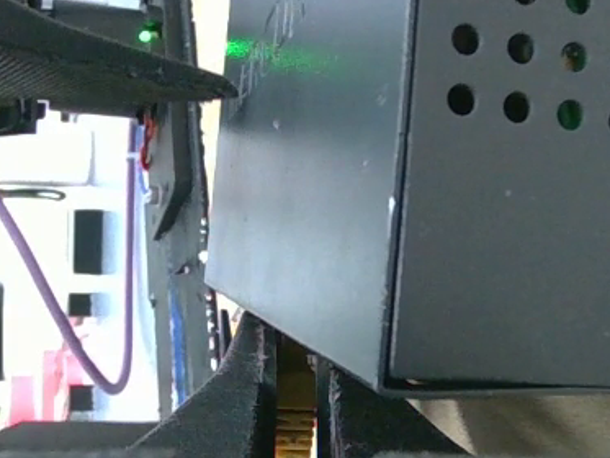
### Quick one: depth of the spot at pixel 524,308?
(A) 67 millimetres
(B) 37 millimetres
A

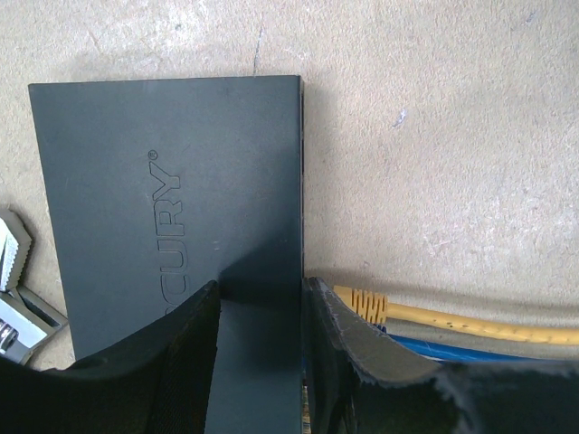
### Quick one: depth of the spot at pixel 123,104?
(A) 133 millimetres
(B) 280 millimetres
A

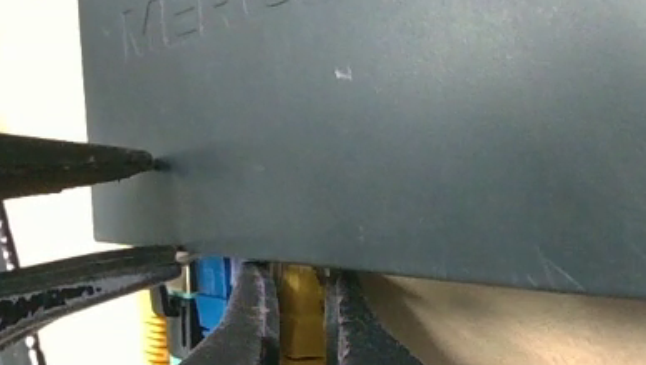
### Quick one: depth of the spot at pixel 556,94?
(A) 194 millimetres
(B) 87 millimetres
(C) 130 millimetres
B

